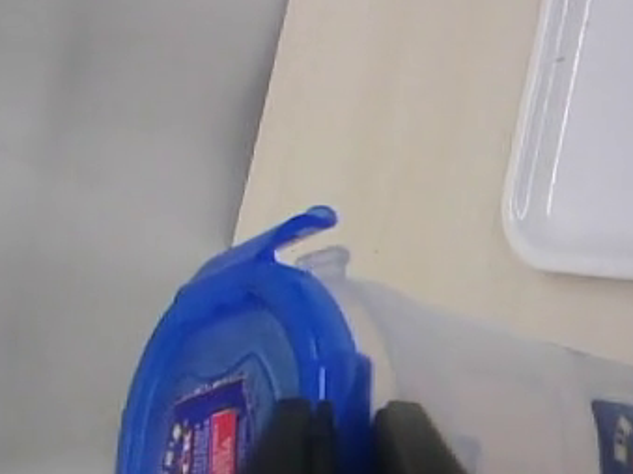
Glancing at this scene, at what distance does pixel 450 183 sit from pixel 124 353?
253 millimetres

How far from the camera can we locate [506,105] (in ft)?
1.322

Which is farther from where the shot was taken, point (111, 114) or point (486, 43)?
point (111, 114)

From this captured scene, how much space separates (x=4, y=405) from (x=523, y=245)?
33.3 cm

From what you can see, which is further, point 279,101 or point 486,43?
point 279,101

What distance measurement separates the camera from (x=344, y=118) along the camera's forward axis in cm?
52.4

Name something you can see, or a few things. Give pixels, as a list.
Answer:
- clear container (514, 443)
- blue lid (189, 404)

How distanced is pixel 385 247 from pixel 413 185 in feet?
0.113

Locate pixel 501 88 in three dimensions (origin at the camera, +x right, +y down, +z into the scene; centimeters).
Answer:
(8.2, -6.6, 40.8)

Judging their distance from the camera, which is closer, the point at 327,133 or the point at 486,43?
the point at 486,43

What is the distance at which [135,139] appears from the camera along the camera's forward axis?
0.567 metres

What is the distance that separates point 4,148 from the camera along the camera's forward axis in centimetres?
53.3

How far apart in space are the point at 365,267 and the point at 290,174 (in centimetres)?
11.7

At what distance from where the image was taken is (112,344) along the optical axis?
0.569 m

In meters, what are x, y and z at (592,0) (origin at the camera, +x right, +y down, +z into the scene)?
(0.110, -0.094, 0.367)

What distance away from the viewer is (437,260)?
0.420m

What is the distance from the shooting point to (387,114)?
48.6 centimetres

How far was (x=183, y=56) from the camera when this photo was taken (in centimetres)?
57.8
